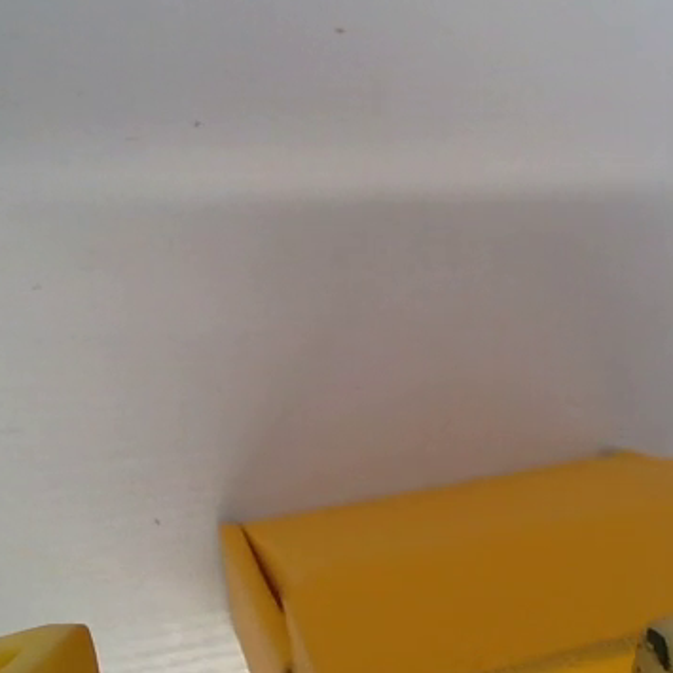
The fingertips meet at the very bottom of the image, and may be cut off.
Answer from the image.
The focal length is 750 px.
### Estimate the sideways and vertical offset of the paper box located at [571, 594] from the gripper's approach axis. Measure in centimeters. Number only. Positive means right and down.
[4.5, 4.3]

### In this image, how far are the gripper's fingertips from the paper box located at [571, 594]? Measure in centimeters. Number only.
8.6

